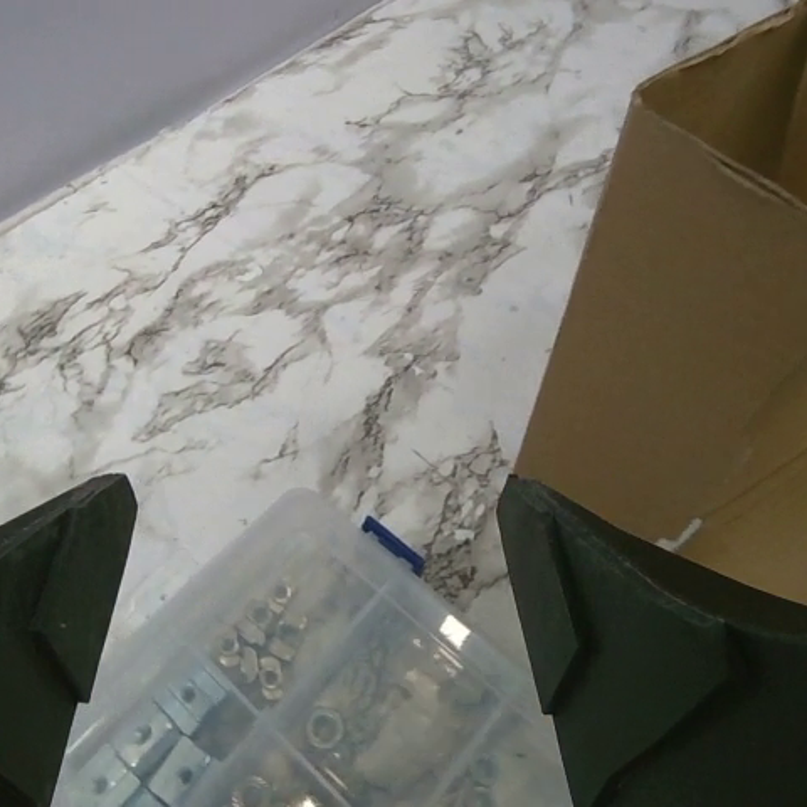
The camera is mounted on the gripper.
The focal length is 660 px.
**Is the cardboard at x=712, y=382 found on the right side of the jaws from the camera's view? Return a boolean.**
true

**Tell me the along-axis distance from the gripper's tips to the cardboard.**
1.1 inches

